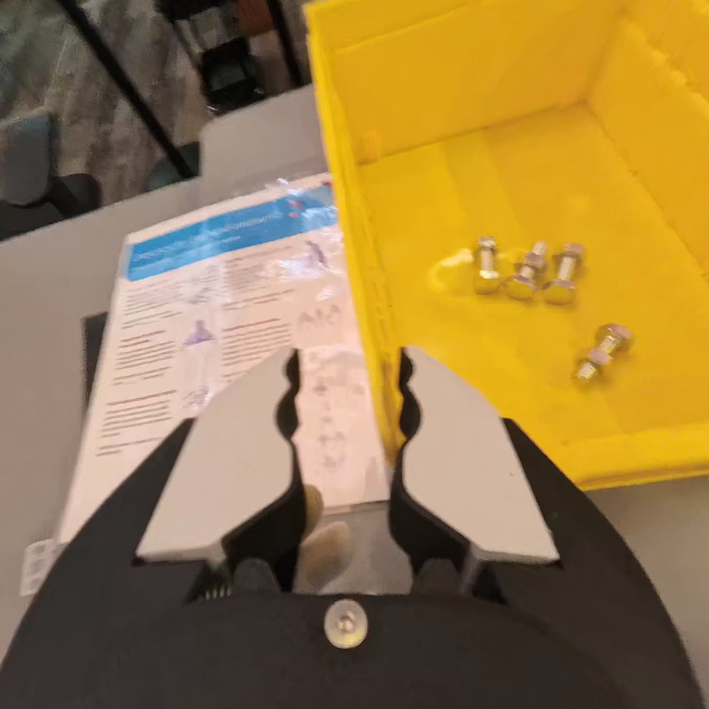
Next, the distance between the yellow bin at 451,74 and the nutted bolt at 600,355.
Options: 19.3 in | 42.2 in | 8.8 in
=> 8.8 in
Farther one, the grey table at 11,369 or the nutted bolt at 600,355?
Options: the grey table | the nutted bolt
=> the grey table
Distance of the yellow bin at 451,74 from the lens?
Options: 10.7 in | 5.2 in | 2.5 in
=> 10.7 in
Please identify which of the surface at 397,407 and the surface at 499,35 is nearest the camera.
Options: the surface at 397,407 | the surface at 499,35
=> the surface at 397,407
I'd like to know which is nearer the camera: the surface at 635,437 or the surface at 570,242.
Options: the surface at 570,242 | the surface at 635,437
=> the surface at 635,437
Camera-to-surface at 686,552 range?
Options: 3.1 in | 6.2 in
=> 6.2 in
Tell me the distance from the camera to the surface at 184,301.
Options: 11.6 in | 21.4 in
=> 11.6 in
